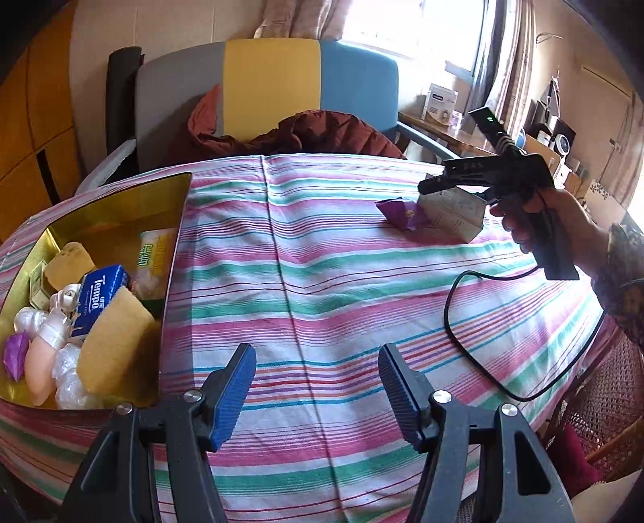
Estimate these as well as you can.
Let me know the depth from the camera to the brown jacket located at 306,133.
570 mm
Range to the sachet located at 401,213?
285 mm
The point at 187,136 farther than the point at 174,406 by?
507 mm
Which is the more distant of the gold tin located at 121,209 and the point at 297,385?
the gold tin located at 121,209
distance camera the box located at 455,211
278 mm
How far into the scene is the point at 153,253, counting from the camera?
187 mm
